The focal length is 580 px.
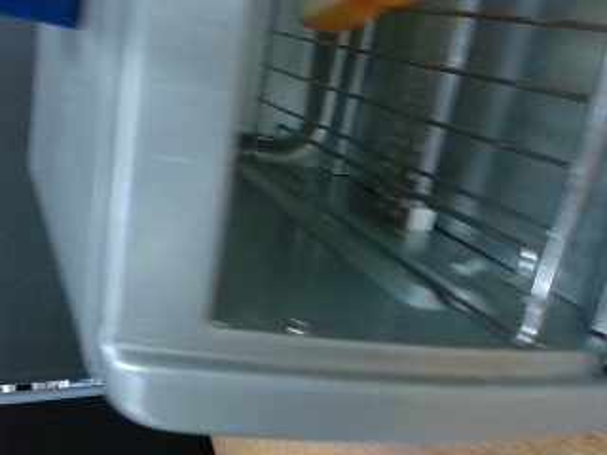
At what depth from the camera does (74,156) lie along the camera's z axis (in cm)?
16.8

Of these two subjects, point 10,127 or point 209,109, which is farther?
point 10,127

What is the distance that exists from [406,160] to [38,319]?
510 mm

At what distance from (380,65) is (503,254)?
0.128m

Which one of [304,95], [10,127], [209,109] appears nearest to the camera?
[209,109]

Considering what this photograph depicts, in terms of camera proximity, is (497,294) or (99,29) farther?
(497,294)

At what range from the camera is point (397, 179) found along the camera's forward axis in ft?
0.967

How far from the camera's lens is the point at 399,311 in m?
0.182

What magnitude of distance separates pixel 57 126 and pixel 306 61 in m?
0.186

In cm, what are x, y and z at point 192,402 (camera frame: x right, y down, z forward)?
(-2.9, 4.3, 14.1)

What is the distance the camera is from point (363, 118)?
332 millimetres

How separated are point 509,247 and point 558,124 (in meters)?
0.056

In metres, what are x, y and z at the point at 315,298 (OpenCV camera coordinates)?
(0.001, 0.022, 0.177)

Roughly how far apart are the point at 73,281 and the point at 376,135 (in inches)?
7.57

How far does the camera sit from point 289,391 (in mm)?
146

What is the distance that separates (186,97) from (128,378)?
2.63 inches

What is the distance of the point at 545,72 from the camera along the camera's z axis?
251 mm

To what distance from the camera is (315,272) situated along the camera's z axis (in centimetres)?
19.9

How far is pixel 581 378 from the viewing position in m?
0.184

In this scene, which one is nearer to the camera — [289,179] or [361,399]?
[361,399]

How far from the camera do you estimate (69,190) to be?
0.588 ft

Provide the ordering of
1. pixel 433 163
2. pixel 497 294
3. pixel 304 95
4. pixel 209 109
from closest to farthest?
pixel 209 109
pixel 497 294
pixel 433 163
pixel 304 95

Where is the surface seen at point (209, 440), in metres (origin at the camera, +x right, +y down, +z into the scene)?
(-0.137, 0.283, 0.769)
